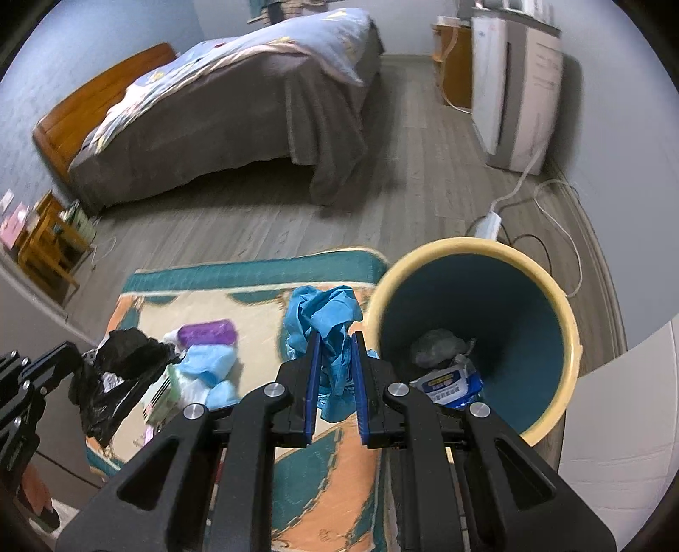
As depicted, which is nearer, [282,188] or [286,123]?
[286,123]

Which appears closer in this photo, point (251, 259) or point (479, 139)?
point (251, 259)

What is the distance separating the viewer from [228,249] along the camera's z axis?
75.7 centimetres

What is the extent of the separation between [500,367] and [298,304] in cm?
40.6

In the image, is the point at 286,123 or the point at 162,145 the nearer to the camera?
the point at 286,123

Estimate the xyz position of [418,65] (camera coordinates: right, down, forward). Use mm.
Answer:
(797, -2057, 1810)

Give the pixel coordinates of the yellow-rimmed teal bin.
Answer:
(547, 271)

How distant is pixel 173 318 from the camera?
0.356 meters

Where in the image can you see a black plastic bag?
(114, 374)

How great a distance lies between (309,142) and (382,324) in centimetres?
55.6

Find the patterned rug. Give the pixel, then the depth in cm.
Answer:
(254, 271), 35.7 cm

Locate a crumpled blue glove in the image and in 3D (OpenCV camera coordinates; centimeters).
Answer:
(326, 327), at (-0.4, 2.3, 11.9)

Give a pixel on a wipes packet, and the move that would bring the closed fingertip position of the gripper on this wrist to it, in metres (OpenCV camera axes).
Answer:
(452, 380), offset (0.207, 0.147, 0.283)

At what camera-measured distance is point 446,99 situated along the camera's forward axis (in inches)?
42.86

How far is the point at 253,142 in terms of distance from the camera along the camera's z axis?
68.8cm

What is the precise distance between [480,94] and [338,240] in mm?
826

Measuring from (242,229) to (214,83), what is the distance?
1.607 feet

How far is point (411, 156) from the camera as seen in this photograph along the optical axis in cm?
86.2

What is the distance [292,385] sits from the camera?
83 millimetres

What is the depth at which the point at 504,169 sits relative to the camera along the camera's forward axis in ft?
2.465

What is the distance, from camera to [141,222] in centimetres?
101.6

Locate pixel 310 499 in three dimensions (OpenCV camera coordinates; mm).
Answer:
(-26, 221, 190)
